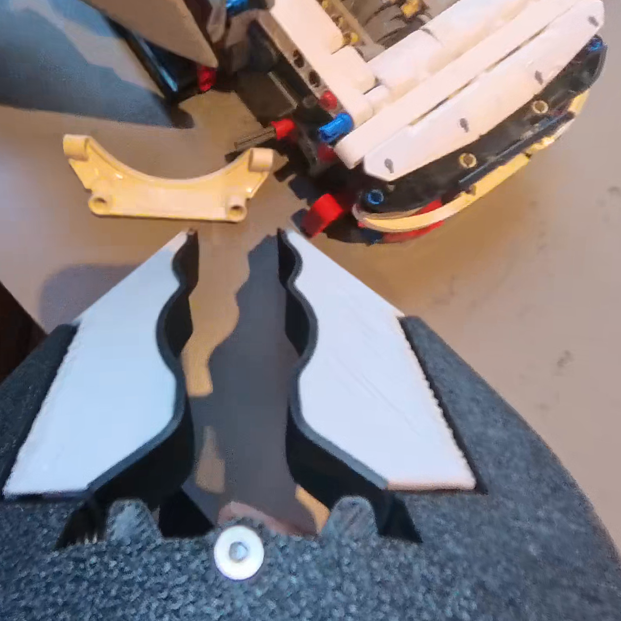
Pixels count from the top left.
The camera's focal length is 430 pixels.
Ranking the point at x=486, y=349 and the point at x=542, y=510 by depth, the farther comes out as the point at x=486, y=349.
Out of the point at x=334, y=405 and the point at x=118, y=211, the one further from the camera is the point at x=118, y=211.
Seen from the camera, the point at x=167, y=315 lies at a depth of 3.7 inches.
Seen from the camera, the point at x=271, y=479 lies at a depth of 6.0 inches.
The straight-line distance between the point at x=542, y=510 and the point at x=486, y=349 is 4.6 inches.
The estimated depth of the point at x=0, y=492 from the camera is 2.3 inches.
